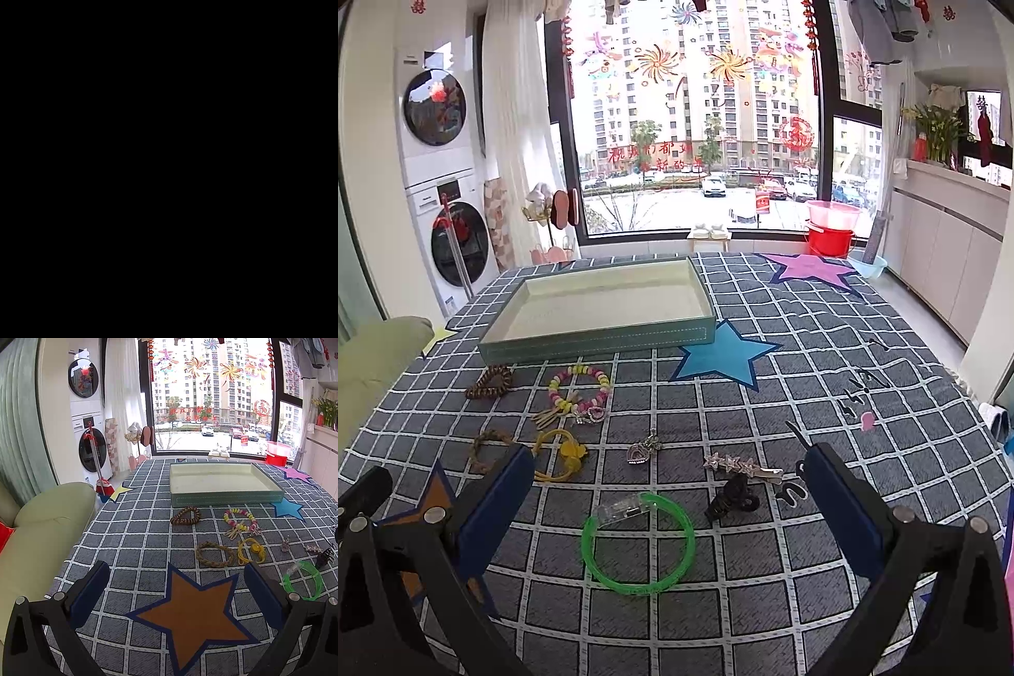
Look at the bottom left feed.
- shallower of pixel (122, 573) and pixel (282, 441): pixel (122, 573)
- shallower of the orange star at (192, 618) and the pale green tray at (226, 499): the orange star
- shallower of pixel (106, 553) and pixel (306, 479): pixel (106, 553)
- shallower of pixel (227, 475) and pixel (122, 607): pixel (122, 607)
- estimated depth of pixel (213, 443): 207 centimetres
